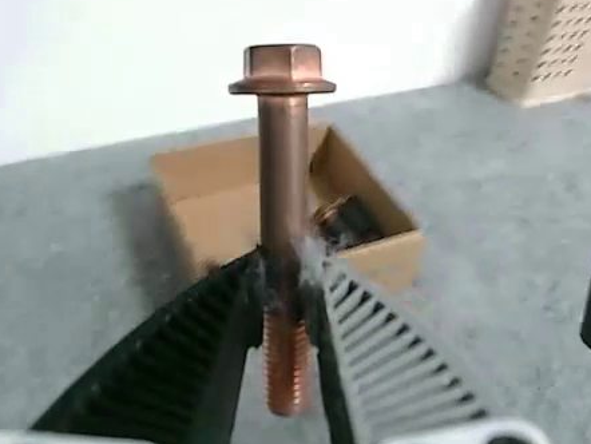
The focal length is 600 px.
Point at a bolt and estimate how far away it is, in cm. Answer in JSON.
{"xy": [282, 174], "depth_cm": 12.1}
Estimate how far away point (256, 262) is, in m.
0.123
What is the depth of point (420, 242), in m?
0.411
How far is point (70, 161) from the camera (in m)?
0.522
